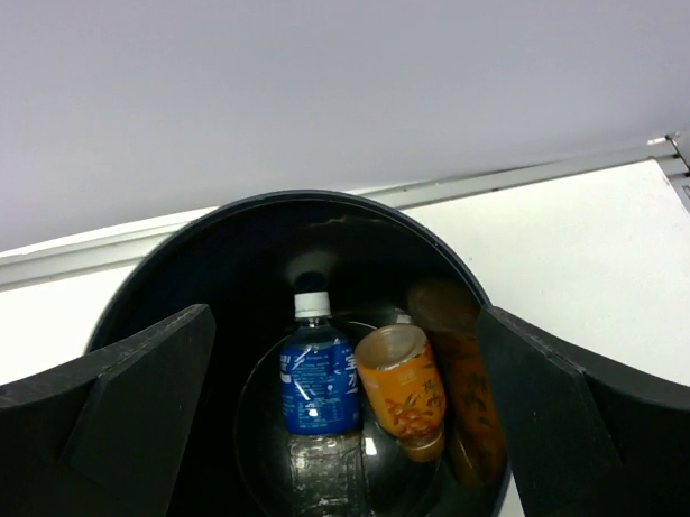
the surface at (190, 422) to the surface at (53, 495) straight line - 0.059 metres.
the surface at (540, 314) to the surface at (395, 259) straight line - 0.259 metres.
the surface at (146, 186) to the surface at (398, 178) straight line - 0.304 metres.
